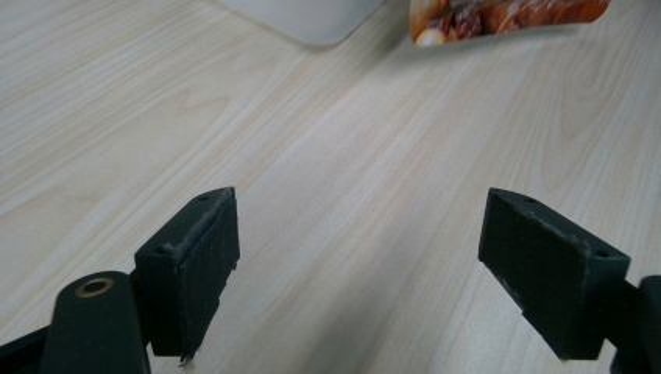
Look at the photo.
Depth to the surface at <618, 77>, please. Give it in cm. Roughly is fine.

About 22 centimetres from the camera.

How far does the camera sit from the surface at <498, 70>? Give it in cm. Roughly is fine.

Around 22 centimetres.

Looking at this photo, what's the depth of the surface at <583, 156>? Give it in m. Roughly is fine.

Its depth is about 0.19 metres.

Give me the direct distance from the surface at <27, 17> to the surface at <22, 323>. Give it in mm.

Estimated: 193 millimetres.

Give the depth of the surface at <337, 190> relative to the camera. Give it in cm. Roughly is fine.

The camera is 16 centimetres from the surface at <337, 190>.

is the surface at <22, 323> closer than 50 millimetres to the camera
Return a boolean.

false

